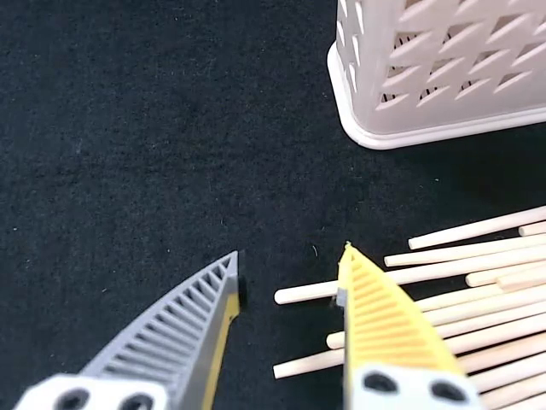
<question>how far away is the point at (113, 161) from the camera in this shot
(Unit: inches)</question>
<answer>~7.6in</answer>
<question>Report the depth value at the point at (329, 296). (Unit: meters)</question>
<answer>~0.156m</answer>
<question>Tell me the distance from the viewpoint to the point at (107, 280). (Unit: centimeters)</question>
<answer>~16.9cm</answer>
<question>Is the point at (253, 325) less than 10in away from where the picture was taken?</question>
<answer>yes</answer>
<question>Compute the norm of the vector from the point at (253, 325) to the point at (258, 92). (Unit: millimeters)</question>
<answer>~115mm</answer>
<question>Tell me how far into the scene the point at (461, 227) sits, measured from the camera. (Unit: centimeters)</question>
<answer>~15.8cm</answer>
